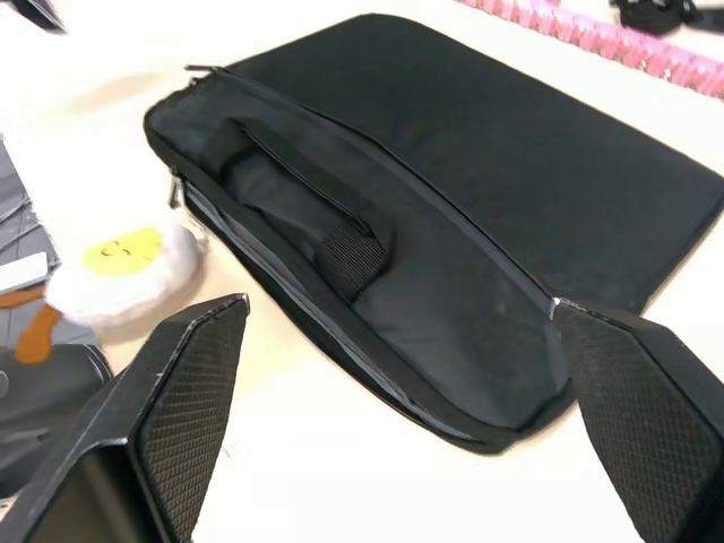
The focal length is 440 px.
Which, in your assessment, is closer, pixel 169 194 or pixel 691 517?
pixel 691 517

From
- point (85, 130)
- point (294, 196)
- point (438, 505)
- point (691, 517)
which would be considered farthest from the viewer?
point (85, 130)

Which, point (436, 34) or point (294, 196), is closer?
point (294, 196)

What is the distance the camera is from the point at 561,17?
48.2cm

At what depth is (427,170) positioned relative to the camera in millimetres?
289

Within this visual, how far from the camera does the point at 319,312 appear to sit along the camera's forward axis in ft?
0.78

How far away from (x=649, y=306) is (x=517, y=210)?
9.7 centimetres

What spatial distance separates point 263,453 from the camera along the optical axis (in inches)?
8.51

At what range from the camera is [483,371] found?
0.21m

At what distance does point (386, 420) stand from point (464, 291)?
78mm

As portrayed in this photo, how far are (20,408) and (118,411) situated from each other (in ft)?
1.64

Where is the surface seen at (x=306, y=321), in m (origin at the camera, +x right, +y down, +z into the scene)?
(-0.032, 0.029, 0.259)

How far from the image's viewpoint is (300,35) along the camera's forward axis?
1.556ft

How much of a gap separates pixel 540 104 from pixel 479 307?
0.671ft

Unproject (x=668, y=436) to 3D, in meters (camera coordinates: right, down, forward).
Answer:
(0.046, 0.024, 0.065)

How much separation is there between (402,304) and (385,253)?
0.03m

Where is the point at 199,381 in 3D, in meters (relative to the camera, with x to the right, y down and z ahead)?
(-0.027, 0.018, 0.074)

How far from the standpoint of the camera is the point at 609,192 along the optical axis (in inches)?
11.08

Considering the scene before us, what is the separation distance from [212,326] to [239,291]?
0.659 feet

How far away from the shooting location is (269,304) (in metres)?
0.27

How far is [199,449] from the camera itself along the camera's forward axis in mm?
74

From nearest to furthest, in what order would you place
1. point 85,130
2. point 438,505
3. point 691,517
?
point 691,517, point 438,505, point 85,130

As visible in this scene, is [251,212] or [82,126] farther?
[82,126]
